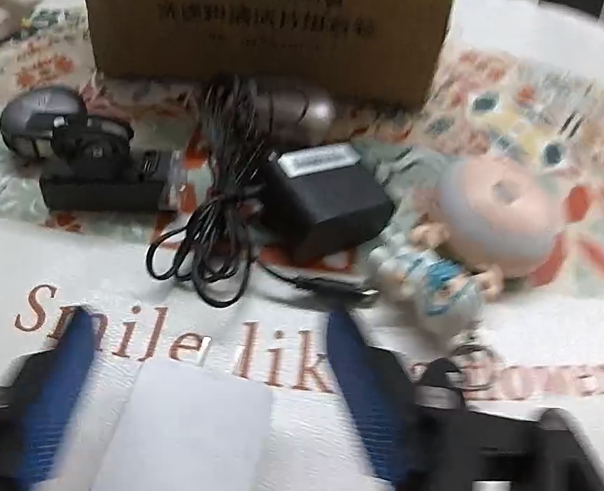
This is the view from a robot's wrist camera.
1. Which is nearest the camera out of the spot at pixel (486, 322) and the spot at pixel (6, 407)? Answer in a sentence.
It's the spot at pixel (6, 407).
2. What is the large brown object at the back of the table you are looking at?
A cardboard box
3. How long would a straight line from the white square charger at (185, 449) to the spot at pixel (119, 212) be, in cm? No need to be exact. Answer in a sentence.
It comes to 12 cm.
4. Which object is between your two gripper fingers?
The white charger with metal prongs
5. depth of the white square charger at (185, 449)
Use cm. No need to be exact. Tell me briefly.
Around 11 cm.
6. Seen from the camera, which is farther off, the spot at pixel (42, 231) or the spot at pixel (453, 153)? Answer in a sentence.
I'd go with the spot at pixel (453, 153).
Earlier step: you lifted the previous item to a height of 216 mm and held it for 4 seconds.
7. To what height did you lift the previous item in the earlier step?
I lifted the previous item to a height of 216 mm.
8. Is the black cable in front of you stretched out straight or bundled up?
The black cable is bundled up in loose loops.
